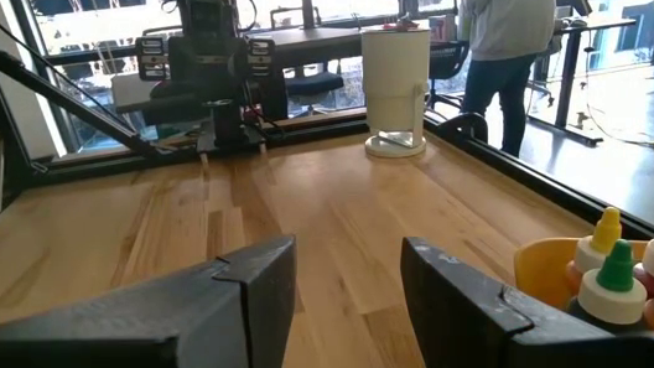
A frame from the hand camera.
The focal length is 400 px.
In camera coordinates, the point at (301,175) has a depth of 63 cm.
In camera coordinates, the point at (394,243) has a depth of 44 cm.
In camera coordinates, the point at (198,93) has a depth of 68 cm.
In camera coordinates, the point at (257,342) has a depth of 7 cm.
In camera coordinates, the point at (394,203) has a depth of 52 cm.
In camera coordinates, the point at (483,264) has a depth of 39 cm.
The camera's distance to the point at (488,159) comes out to 60 cm.
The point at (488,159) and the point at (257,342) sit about 60 cm from each other.
